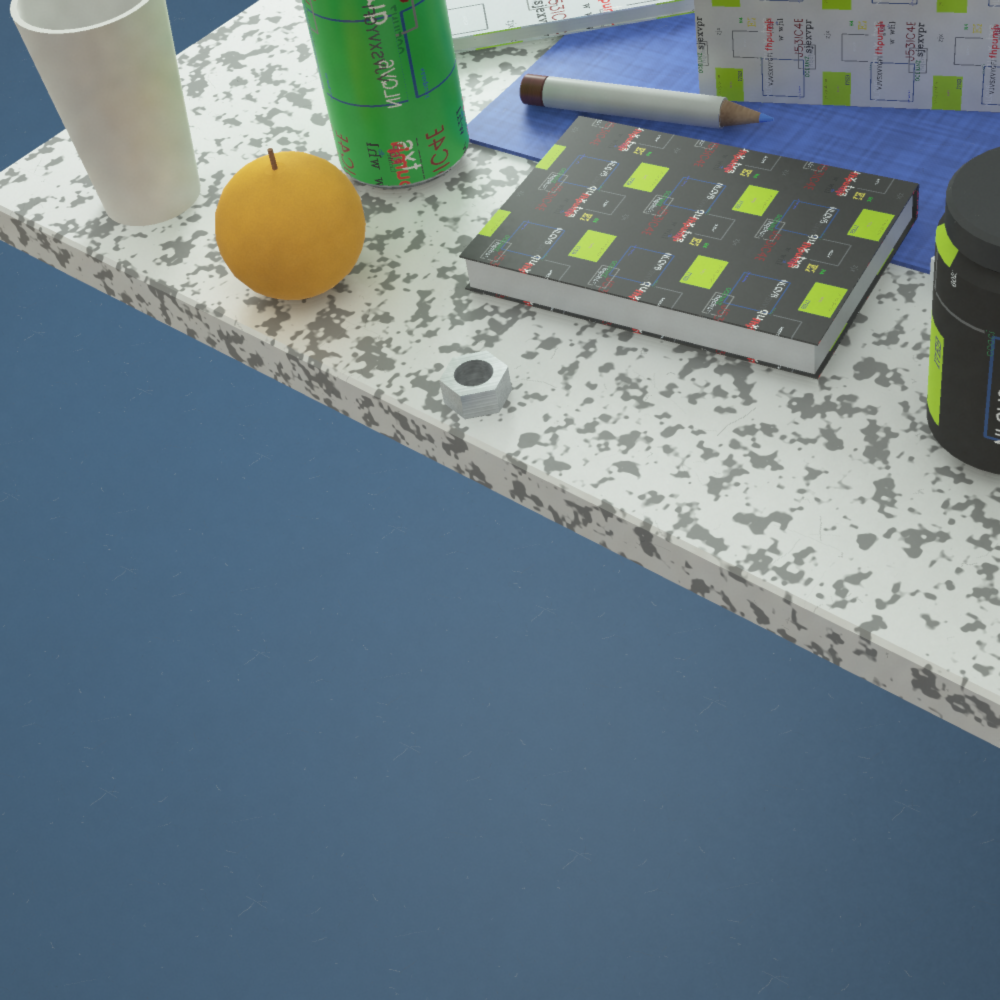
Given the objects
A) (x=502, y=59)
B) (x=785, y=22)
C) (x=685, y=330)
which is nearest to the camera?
(x=685, y=330)

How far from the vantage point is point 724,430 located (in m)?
0.718

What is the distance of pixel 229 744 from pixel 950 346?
0.959m

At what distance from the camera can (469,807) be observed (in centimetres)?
140.6

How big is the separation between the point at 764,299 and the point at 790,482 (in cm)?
9.0

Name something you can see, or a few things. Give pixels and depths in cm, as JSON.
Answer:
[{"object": "book", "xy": [695, 243], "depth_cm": 77.1}, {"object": "cup", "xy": [117, 100], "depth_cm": 81.7}]

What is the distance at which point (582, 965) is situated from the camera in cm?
129.5

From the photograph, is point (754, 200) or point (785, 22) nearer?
point (754, 200)

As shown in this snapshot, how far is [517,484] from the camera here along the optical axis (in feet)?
2.399

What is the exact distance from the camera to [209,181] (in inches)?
35.23

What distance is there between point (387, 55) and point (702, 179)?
0.508 ft

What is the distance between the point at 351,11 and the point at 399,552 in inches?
34.10

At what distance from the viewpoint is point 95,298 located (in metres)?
1.950

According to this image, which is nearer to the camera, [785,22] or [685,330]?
[685,330]

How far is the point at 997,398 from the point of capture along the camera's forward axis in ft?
2.121

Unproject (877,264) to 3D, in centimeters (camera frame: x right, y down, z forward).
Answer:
(16.4, -10.2, 76.6)

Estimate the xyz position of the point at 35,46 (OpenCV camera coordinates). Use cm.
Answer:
(-21.1, -20.6, 80.1)

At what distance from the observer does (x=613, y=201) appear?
80.1 cm
